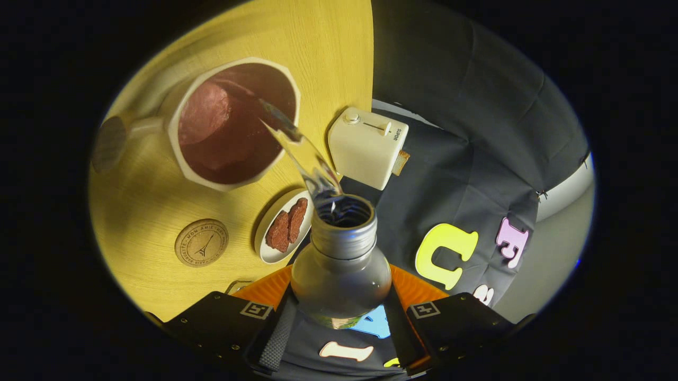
1. Tell me if the cream toaster at pixel x=367, y=145 is farther away than the round wooden coaster at pixel x=202, y=242. True or false?
True
2. What's the camera's distance to the small white plate at pixel x=267, y=248 (centimetres)?
32.6 cm
3. Determine whether the surface at x=305, y=97 is located at a distance greater than 40 cm from the camera. True or false?
False
4. Tell which is farther away: the surface at x=448, y=146 or the surface at x=255, y=217.
The surface at x=448, y=146
